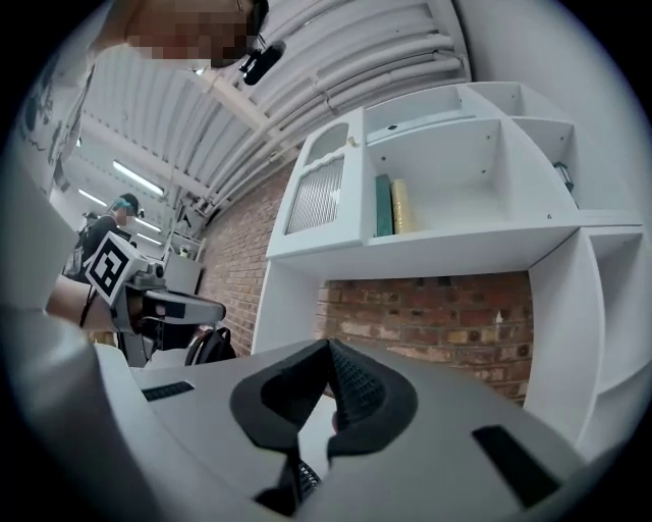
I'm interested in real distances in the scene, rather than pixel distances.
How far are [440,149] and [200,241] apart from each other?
3.515 metres

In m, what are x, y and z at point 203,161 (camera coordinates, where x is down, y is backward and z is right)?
(-1.637, -1.848, -2.041)

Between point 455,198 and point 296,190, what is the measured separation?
1.851 ft

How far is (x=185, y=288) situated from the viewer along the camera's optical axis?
1814 mm

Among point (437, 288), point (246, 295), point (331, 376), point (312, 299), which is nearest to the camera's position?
point (331, 376)

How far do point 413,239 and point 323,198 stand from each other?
0.867 ft

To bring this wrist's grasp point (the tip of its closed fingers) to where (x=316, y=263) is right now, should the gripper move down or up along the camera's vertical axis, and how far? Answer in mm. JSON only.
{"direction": "up", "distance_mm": 47}

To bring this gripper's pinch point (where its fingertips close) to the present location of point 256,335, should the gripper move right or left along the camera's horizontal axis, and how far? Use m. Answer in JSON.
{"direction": "left", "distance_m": 0.195}

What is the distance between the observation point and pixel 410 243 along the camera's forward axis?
0.253 m

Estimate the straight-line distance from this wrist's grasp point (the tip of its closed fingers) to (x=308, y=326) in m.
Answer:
0.502

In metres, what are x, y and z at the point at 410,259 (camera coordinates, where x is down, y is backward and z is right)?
(-0.005, -0.321, 0.183)

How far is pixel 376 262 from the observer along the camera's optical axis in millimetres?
368

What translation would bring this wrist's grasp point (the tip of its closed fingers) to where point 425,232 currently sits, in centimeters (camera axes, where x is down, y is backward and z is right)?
(-10.1, -12.7, 17.1)

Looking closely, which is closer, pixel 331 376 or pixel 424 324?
pixel 331 376

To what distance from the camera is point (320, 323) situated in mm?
653

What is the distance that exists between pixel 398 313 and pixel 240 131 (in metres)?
2.475

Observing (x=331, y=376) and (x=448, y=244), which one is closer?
(x=331, y=376)

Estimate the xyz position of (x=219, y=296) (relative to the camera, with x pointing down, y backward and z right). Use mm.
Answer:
(366, -1413, -1143)

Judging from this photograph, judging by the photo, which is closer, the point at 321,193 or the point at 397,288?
the point at 321,193

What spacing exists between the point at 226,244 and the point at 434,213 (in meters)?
2.095

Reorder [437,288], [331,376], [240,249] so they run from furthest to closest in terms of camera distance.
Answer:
[240,249] → [437,288] → [331,376]

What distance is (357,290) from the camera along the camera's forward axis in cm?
61.2

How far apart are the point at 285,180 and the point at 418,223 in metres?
1.340

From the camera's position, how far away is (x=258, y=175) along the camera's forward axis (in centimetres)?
177.2

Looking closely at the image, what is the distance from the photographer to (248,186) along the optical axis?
77.05 inches

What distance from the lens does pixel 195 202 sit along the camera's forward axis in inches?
102.25

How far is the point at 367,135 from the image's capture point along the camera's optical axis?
42.0 centimetres
